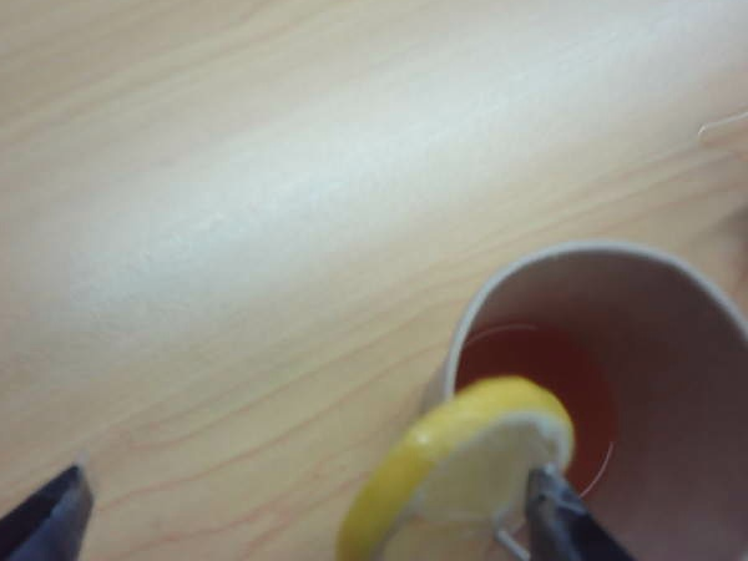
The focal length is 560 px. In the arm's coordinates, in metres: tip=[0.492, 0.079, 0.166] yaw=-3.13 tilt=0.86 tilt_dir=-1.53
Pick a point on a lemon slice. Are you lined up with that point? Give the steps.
Lemon slice: at (468, 468)
Where the gripper would land, going straight down: (337, 480)
Gap right in the image ≈ 0.028 m
Gap up in the image ≈ 0.004 m
Image right, in the arm's axes = (cos(yaw), sin(yaw)) = (cos(-3.13), sin(-3.13)) = (-1.000, -0.012)
Image up, in the arm's axes = (-sin(yaw), cos(yaw)) = (0.012, -1.000)
Move = gap right × image right + gap up × image up = 0.028 × (-1.000, -0.012) + 0.004 × (0.012, -1.000) = (-0.028, -0.004) m
Goal = tip + move = (0.492, 0.079) + (-0.028, -0.004) = (0.464, 0.075) m
Length of the move = √((-0.028)² + (-0.004)²) = 0.028 m
Lined up (within 0.02 m)? 0.028 ≥ 0.02, so no
